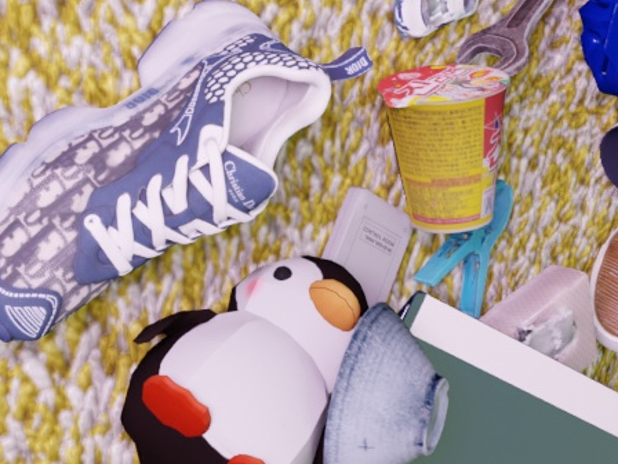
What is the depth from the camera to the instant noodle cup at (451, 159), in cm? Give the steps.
Edge pixels: (443, 65), (443, 233)
Real size across the view ≈ 13.0 cm
Size in the image = 233 - 65 = 168 px
Focal length ≈ 1270 px
Depth = focal length · real size / size in the image = 1270 · 13.0 / 168 = 98.3 cm
